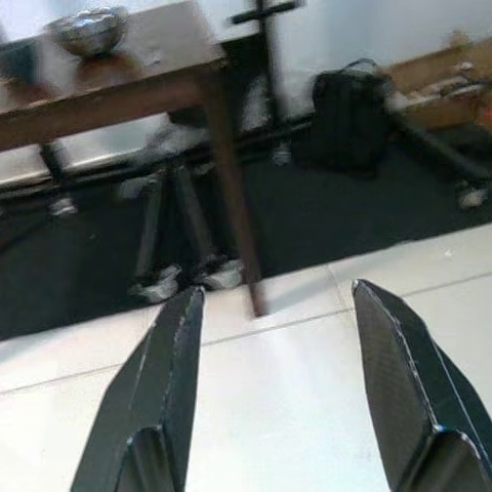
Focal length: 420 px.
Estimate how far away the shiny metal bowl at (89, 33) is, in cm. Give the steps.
Actual size ≈ 14.2 cm
Opposite edges: (55, 41), (126, 25)
Size in pixels = √((126 − 55)² + (41 − 25)²) = 73 px
Distance from the camera = focal length × actual size / size in pixels = 420 × 14.2 / 73 = 81.7 cm
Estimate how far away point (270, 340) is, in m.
1.012
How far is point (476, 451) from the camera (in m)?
0.064
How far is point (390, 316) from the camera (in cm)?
8.8
